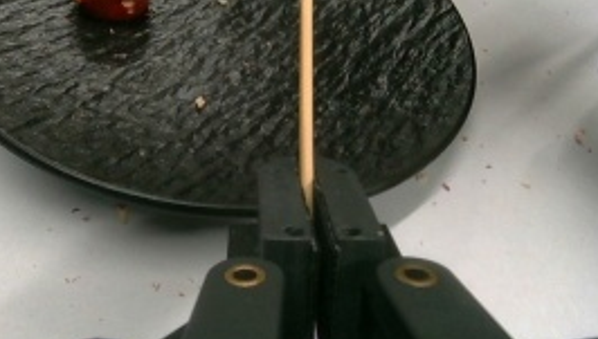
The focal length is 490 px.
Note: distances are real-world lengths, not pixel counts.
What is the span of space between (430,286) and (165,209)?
0.08 meters

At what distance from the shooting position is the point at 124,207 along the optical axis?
0.486 ft

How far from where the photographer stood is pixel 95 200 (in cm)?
14.7

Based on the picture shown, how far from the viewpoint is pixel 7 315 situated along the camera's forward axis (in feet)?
0.40

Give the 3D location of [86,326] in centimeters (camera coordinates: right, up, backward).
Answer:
(-5.6, -4.2, -12.4)

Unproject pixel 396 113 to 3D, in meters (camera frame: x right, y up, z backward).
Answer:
(0.035, 0.020, -0.180)

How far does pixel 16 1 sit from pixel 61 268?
10.7 centimetres

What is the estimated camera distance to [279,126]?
169 mm

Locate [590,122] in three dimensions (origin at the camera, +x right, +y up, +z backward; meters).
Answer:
(0.130, 0.021, -0.232)

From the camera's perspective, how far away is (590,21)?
292 millimetres

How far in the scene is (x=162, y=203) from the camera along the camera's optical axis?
0.417 feet

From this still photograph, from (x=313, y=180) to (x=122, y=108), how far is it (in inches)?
3.50

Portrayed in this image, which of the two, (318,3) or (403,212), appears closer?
(403,212)

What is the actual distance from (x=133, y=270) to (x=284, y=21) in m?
0.13

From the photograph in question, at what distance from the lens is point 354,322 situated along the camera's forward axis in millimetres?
79

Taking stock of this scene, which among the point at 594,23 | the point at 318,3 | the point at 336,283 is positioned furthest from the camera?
the point at 594,23

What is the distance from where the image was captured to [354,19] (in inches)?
8.70

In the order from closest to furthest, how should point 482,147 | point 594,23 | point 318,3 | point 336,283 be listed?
point 336,283 < point 482,147 < point 318,3 < point 594,23

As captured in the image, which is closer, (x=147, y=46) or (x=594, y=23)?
(x=147, y=46)

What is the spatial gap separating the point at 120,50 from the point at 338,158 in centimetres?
9.1

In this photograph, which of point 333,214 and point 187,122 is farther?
point 187,122

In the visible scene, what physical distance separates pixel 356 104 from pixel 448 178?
45 millimetres

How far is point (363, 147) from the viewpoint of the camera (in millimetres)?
164
